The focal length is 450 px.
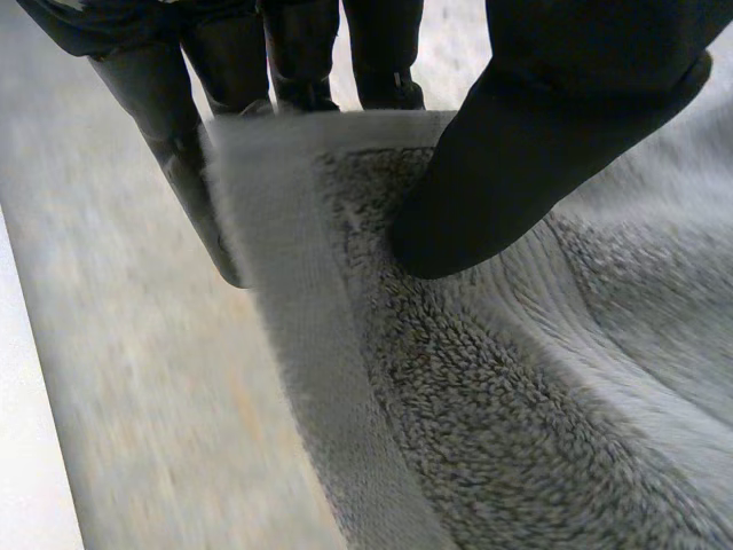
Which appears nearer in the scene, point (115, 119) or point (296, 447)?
point (296, 447)

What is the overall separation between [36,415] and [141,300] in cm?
18.9

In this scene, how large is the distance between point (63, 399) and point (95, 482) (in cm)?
12.4

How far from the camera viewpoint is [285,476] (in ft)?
1.754

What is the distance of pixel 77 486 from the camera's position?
55.4 cm

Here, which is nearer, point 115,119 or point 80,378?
point 80,378

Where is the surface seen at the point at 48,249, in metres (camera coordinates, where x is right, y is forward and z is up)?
(-0.495, 0.692, 0.046)

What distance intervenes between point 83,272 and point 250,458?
15.22 inches

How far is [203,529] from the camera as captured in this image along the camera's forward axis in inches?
20.35

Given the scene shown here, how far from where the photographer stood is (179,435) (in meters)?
0.563

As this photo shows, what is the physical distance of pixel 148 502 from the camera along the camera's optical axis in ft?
1.752

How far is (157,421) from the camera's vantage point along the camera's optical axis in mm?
572

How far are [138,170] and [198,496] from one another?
514mm

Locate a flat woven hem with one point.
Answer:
[315, 367]

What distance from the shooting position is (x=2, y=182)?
2.468 ft

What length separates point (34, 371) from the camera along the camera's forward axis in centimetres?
60.1

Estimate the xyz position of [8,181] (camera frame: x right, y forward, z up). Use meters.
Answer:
(-0.607, 0.753, 0.164)

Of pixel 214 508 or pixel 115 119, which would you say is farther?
pixel 115 119
